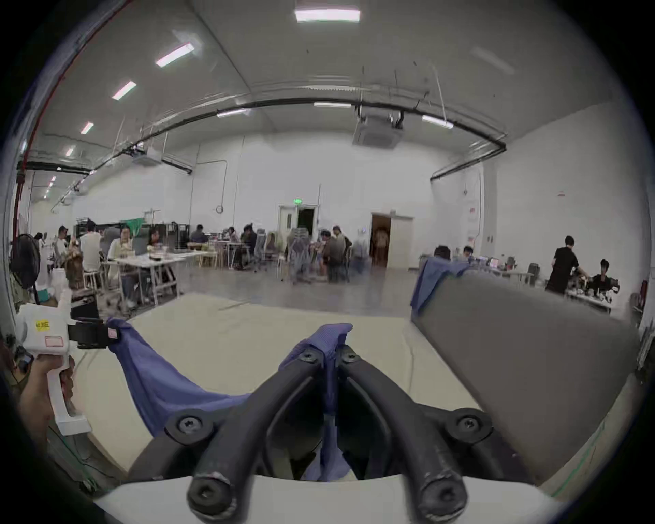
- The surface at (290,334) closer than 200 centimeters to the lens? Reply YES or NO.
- YES
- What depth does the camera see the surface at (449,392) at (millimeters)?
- 612 millimeters from the camera.
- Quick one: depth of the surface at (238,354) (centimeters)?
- It's roughly 83.8 centimeters from the lens.
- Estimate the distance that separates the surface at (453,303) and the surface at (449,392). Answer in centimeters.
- It's about 45.7 centimeters.
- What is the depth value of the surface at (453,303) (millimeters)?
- 867 millimeters, roughly.
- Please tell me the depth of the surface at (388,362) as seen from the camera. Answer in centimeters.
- Looks like 88.0 centimeters.
